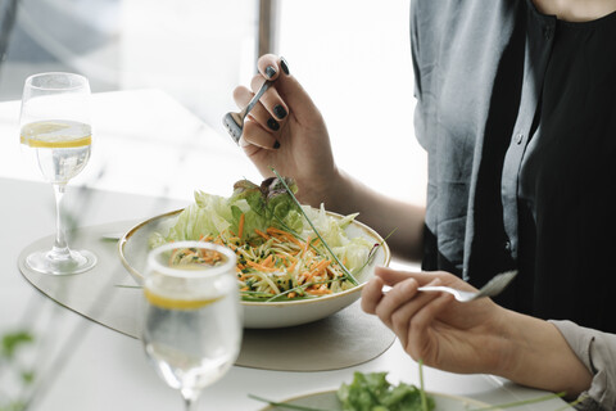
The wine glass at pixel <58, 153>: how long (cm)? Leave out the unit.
21.1
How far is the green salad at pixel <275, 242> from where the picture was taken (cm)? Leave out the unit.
127.1
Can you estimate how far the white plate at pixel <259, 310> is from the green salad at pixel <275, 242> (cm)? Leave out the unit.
15.5
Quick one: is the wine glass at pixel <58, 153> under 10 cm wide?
Yes.
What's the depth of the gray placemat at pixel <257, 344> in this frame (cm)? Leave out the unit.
116.4
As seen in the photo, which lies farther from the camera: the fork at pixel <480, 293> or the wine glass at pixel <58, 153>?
wine glass
